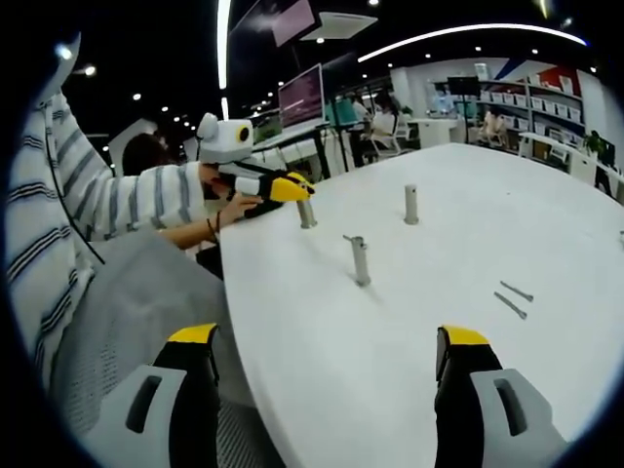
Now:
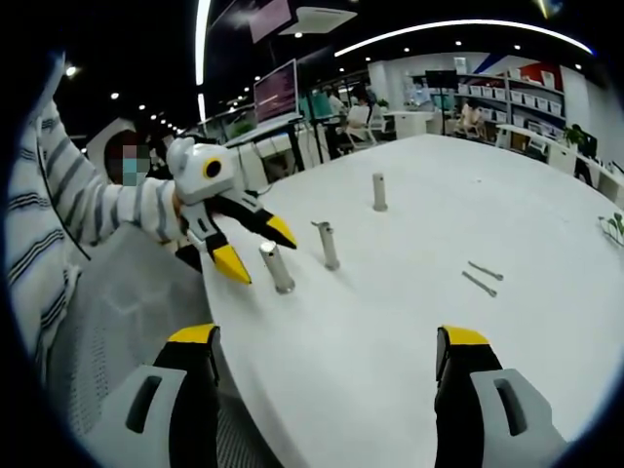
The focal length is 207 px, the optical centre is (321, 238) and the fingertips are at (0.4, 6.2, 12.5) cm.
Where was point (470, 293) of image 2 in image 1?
[501, 313]
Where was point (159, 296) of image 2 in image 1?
[176, 303]
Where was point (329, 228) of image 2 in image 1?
[362, 244]
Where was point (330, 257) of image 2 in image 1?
[361, 273]
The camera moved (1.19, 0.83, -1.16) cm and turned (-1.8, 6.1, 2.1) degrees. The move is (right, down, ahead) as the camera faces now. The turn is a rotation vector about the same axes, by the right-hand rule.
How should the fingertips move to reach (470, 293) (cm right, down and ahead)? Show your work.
Same point in image 1: (501, 313)
Lens distortion: too large to triangulate
Depth by eye ≈ 17.6 cm
Right of the camera ≈ 16.0 cm
Down from the camera ≈ 5.9 cm
From the fingertips = (right, down, depth) − fingertips = (16.0, 5.9, 17.6) − (0.4, 6.2, 12.5) = (15.6, -0.3, 5.1) cm
Between the fingers? no
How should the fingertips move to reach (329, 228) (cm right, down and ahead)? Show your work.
Same point in image 1: (362, 244)
Lens distortion: too large to triangulate
Depth by eye ≈ 22.5 cm
Right of the camera = (x − centre x) × depth / focal length = (329 − 321) × 22.5 / 207 = 0.9 cm
Down from the camera = (y − centre y) × depth / focal length = (228 − 238) × 22.5 / 207 = -1.1 cm
From the fingertips = (right, down, depth) − fingertips = (0.9, -1.1, 22.5) − (0.4, 6.2, 12.5) = (0.5, -7.3, 10.0) cm
Between the fingers? no
